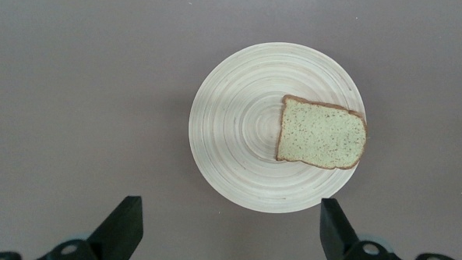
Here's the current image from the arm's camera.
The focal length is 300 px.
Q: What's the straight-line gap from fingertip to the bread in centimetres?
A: Roughly 35.6 centimetres.
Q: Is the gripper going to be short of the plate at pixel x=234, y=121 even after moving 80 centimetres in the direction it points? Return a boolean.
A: False
